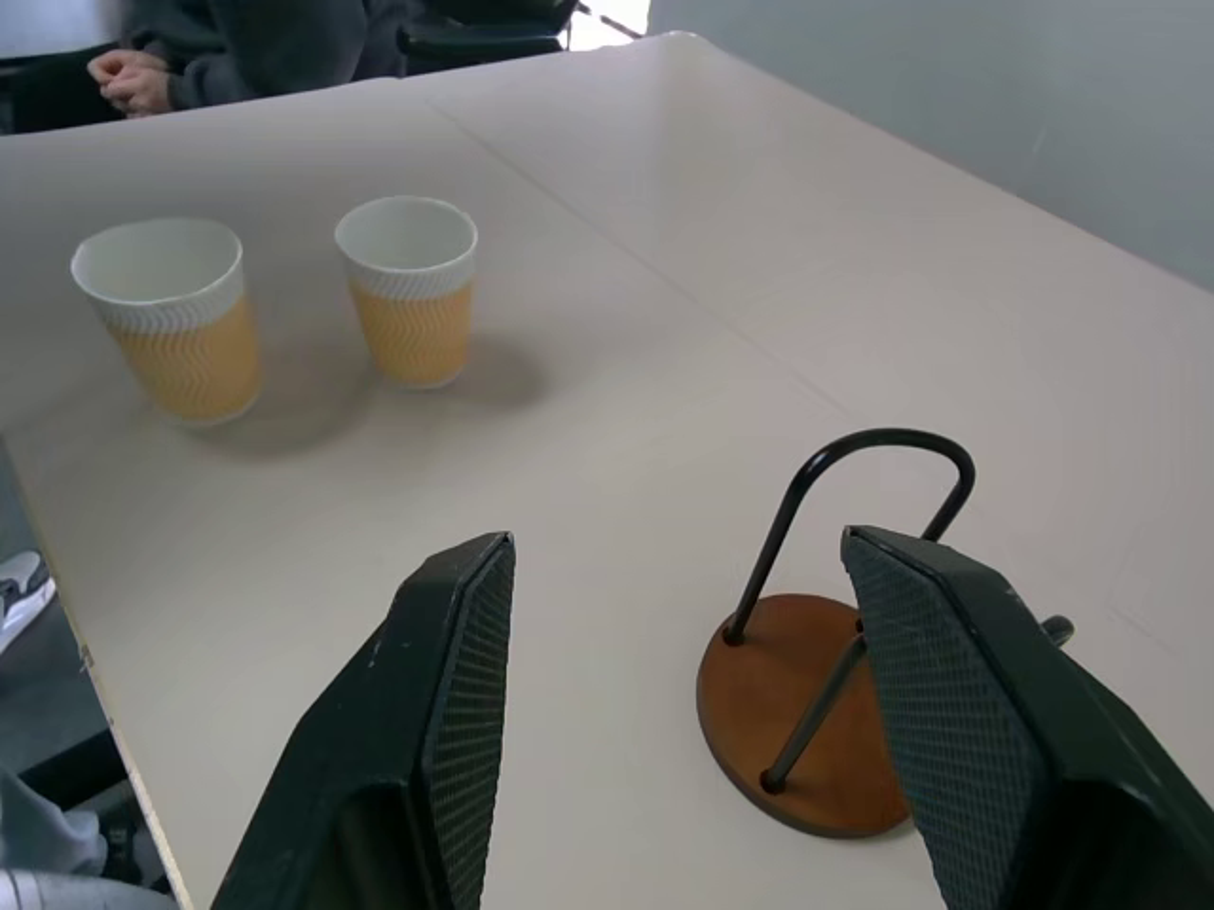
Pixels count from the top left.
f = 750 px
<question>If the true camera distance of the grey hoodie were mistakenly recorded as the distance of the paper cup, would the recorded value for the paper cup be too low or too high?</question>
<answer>too high</answer>
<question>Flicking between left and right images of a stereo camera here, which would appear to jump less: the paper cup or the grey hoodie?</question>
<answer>the grey hoodie</answer>
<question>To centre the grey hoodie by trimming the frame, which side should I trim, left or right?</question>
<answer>right</answer>
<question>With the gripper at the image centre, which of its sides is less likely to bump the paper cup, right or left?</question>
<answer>right</answer>
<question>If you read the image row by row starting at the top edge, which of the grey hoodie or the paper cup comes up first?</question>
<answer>the grey hoodie</answer>
